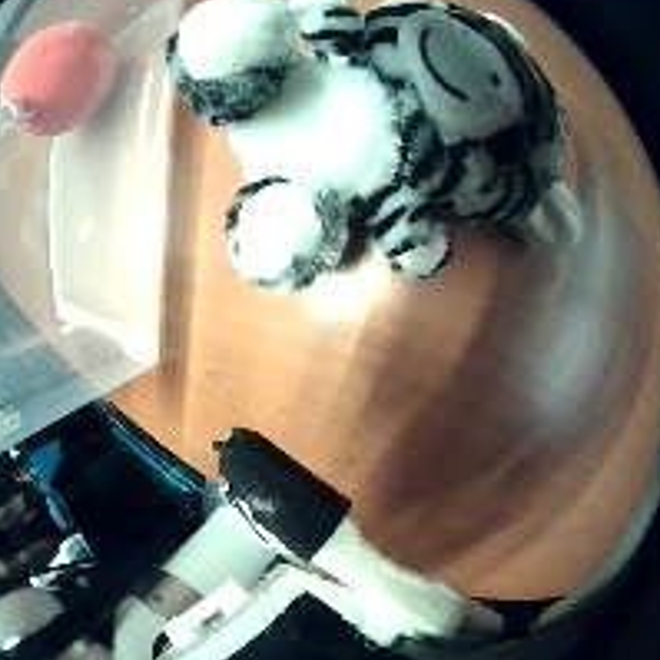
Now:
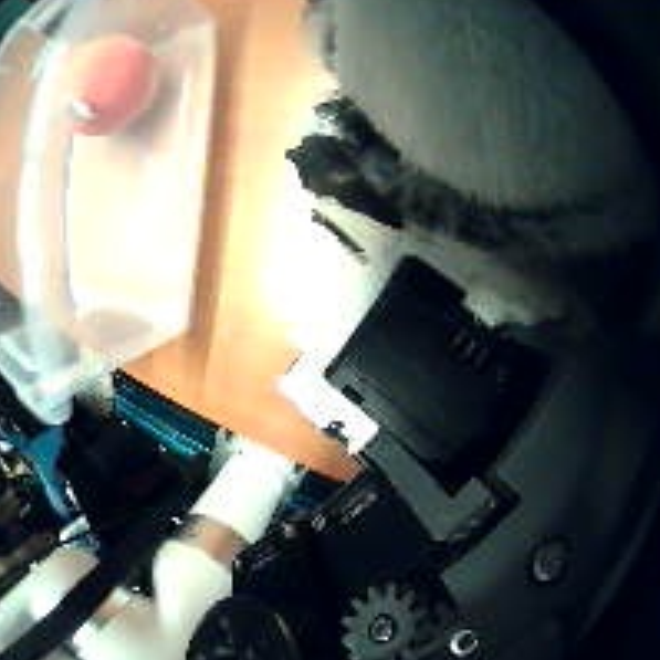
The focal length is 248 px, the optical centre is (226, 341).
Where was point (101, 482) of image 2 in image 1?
[98, 508]
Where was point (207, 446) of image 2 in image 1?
[198, 485]
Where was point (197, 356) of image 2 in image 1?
[173, 390]
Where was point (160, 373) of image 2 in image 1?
[140, 406]
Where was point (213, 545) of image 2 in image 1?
[176, 611]
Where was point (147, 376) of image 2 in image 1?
[128, 408]
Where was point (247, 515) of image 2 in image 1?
[224, 579]
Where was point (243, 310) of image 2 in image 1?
[220, 345]
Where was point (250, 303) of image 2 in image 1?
[228, 337]
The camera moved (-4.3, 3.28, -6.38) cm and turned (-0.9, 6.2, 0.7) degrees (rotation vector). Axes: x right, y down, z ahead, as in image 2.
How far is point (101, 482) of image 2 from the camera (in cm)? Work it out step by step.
Same point in image 1: (98, 508)
Lens distortion: too large to triangulate
Estimated depth ≈ 50.9 cm
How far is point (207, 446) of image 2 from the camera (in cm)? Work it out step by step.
Same point in image 1: (198, 485)
Lens distortion: too large to triangulate
Estimated depth ≈ 39.8 cm
